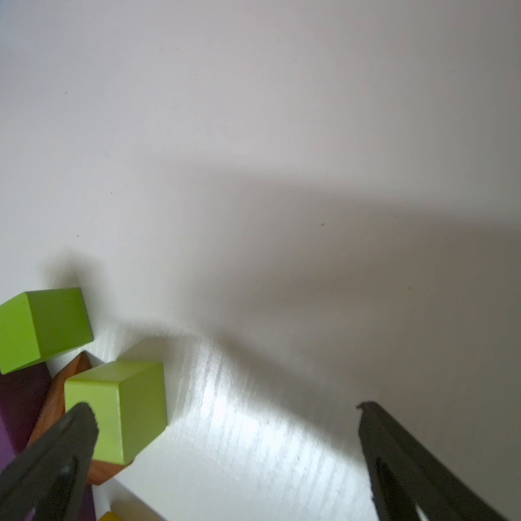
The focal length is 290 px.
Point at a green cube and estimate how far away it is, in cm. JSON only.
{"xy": [39, 322], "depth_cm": 13.3}
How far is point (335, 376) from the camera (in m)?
0.113
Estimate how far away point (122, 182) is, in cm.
15.0
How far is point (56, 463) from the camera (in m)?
0.079
